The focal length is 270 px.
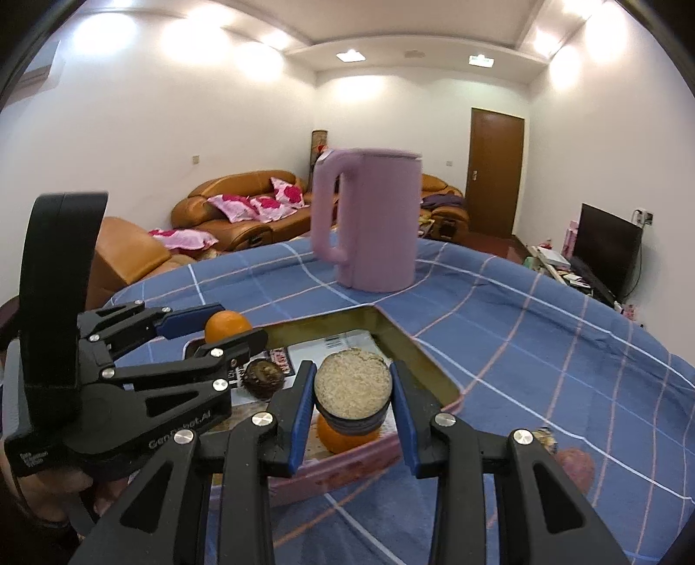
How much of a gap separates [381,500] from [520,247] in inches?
167.95

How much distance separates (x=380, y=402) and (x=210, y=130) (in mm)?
3181

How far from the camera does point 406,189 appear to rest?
34.9 cm

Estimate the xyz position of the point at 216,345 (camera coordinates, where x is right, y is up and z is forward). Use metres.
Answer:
(-0.076, -0.026, 0.136)

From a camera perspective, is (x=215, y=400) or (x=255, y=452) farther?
(x=215, y=400)

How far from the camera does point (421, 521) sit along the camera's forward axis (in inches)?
4.93

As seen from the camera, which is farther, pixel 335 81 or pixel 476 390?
pixel 335 81

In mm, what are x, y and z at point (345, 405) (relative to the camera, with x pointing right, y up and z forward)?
(-2, -42, 99)

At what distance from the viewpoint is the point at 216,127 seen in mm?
2229

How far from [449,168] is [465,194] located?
47.9 centimetres

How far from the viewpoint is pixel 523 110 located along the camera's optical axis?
2.701 metres

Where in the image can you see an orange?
(343, 437)

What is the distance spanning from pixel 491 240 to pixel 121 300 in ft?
14.026

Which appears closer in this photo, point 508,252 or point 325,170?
point 325,170

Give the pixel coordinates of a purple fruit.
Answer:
(574, 472)

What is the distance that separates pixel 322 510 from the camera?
0.443 ft

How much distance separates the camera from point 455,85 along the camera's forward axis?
9.587 feet

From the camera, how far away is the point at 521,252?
3241mm

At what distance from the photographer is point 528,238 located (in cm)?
305.3
